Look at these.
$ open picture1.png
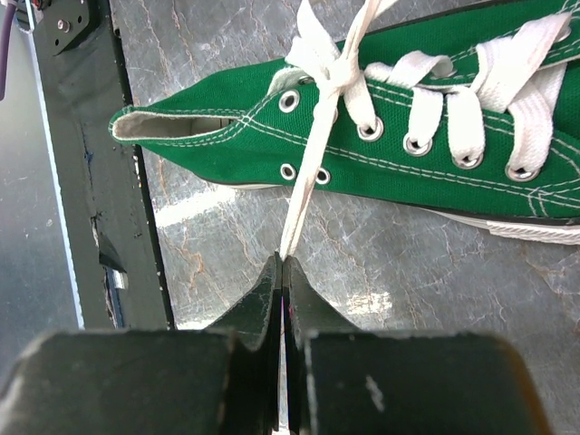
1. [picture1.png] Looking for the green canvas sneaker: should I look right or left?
right
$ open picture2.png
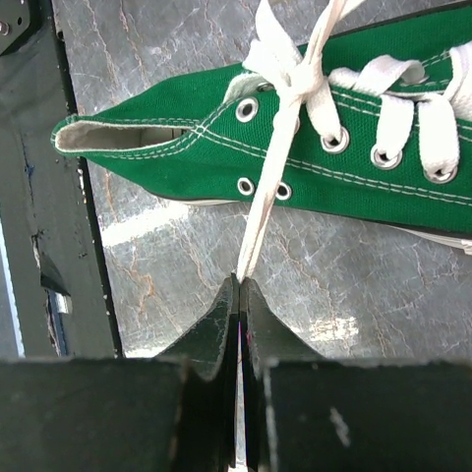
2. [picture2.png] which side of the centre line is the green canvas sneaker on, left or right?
right
